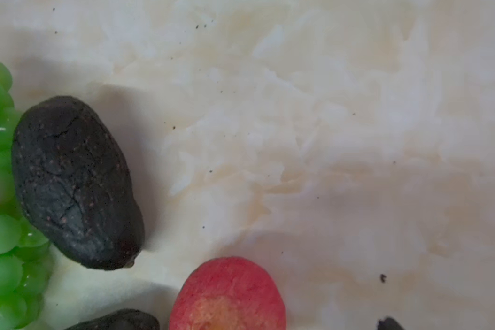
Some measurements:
Whats the length of the dark avocado at (71, 170) Answer: 8.4 centimeters
Tell me how far it is between the red apple at (227, 318) and the dark avocado at (71, 170). Answer: 9.5 centimeters
